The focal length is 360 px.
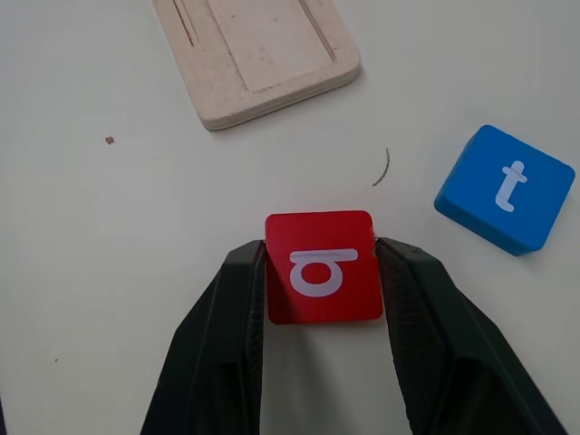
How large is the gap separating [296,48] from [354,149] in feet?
0.162

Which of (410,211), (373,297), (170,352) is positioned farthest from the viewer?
(410,211)

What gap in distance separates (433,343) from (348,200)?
0.074 meters

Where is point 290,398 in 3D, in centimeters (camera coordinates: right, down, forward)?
(0.2, 5.4, 10.6)

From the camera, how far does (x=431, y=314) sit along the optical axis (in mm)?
65

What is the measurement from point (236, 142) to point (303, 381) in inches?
3.47

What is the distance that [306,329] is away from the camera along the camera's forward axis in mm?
113

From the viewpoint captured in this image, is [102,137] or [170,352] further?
[102,137]

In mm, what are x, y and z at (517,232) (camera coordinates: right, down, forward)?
(75, 5, 114)

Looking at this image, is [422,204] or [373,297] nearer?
[373,297]

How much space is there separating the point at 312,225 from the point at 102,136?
96 mm

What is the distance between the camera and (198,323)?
6.7 centimetres

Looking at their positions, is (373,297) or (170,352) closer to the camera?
(170,352)

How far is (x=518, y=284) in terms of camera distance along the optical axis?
0.401 ft

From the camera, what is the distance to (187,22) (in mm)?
148

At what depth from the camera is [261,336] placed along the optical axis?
8.4 cm

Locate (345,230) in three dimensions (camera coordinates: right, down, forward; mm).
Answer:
(17, 4, 102)

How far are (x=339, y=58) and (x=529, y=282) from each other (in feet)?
0.353

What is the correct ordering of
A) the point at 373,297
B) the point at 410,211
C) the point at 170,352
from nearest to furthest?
the point at 170,352, the point at 373,297, the point at 410,211

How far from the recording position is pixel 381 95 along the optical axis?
0.482 ft

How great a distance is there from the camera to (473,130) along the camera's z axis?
0.142 meters

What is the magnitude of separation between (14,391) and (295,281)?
0.094 m

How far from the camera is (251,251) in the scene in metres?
0.091
